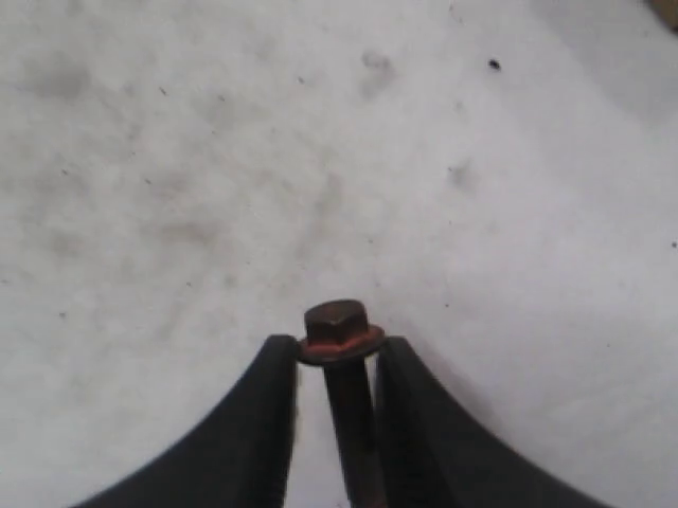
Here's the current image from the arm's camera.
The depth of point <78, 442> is 16.1 cm.
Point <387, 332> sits 15.6 cm from the camera.
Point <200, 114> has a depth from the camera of 16.9 cm.
